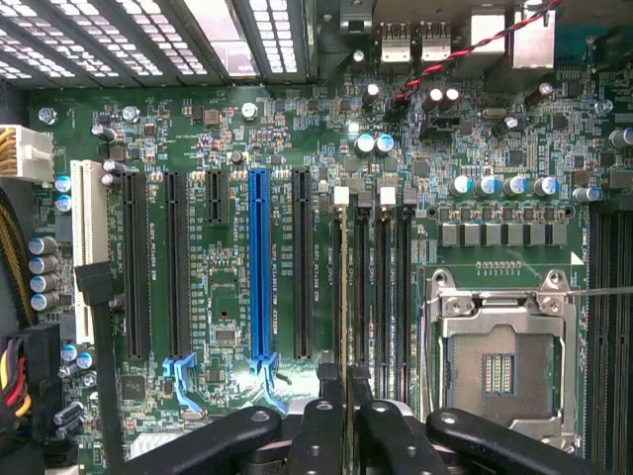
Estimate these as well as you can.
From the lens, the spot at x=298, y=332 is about 7.4 inches away.
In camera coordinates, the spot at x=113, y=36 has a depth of 5.5 inches.
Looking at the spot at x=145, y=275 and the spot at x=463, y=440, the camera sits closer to the spot at x=463, y=440.
